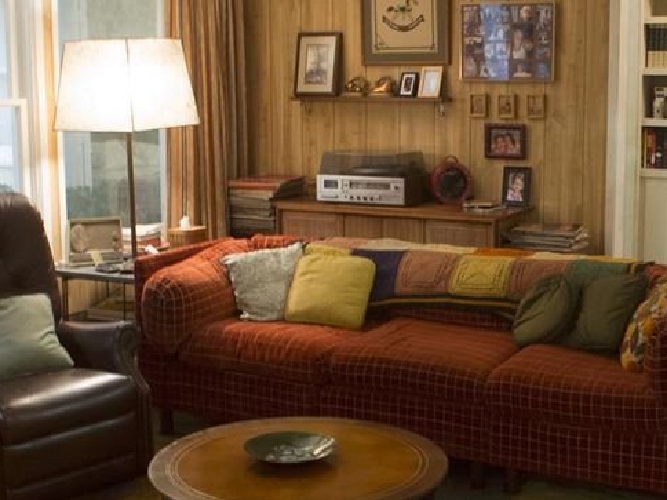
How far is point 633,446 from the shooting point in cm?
391

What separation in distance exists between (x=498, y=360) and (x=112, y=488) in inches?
57.7

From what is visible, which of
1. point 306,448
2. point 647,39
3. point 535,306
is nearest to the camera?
point 306,448

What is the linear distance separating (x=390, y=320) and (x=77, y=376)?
4.37 feet

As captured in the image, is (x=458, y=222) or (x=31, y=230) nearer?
(x=31, y=230)

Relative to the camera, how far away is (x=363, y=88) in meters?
6.36

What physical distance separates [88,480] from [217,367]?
75cm

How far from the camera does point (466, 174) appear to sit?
6064 mm

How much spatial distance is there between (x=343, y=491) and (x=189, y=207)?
10.3 feet

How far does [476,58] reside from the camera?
6041 mm

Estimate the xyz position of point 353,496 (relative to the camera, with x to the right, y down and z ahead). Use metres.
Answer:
(0.05, 0.68, 3.24)

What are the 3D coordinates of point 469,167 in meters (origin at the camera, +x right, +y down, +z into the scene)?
(0.71, -0.43, 6.16)

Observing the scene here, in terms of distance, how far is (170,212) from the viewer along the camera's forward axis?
6.16 m

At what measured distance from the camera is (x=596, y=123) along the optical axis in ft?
19.1

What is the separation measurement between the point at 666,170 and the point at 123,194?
3.25 metres

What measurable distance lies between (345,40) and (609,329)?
2.79m

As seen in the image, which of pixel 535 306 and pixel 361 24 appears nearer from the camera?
pixel 535 306

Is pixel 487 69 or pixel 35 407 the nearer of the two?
pixel 35 407

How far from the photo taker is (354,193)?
610cm

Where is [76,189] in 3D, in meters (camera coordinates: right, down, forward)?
(-1.24, -0.29, 5.70)

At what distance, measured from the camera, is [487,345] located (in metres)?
4.42

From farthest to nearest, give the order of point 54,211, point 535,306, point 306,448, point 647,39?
point 647,39 → point 54,211 → point 535,306 → point 306,448

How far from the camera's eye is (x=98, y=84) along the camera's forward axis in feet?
16.2
